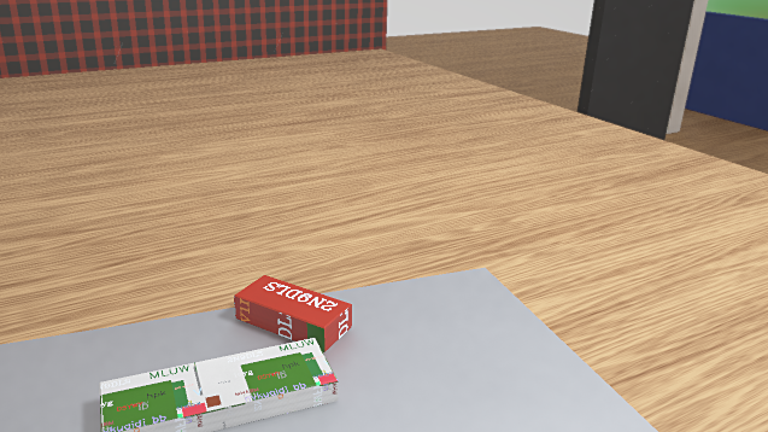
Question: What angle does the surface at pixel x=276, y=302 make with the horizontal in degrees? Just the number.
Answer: 1

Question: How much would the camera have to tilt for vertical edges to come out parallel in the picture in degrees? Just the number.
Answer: 24

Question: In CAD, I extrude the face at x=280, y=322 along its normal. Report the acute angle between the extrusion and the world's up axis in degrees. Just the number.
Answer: 90

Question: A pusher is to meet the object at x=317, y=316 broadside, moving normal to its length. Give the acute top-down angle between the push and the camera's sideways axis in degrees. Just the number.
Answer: 62

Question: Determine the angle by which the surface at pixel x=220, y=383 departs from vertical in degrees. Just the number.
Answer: 90

